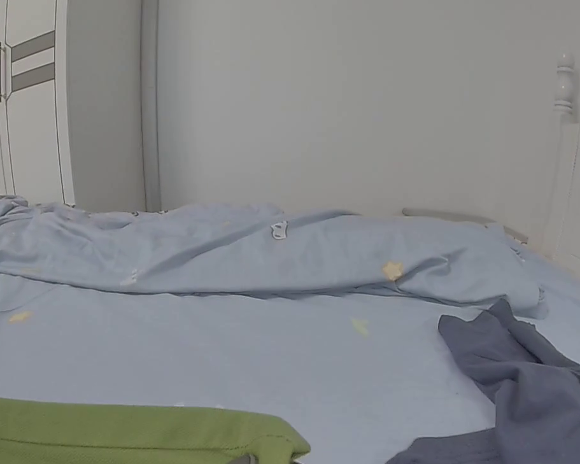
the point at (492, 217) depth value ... 1344 millimetres
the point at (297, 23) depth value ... 1304 millimetres
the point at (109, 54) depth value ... 1160 millimetres
